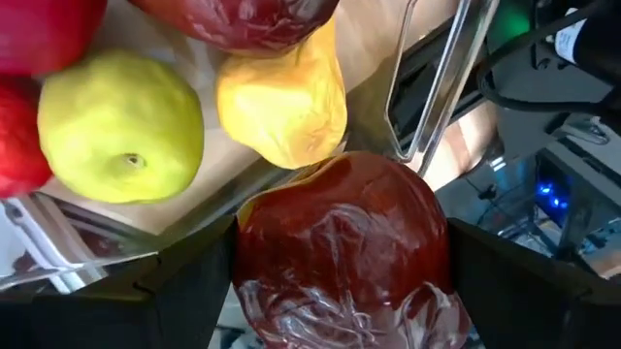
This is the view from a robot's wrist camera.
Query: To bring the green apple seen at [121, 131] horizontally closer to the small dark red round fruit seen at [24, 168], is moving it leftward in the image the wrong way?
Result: no
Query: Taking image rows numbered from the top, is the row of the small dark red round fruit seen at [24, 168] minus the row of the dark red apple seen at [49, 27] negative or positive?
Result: positive
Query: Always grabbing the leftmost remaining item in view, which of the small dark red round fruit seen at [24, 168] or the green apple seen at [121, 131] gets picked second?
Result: the green apple
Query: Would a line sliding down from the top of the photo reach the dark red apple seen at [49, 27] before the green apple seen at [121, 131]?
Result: yes
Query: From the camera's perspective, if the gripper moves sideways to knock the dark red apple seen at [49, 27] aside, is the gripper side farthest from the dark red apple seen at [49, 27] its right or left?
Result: right
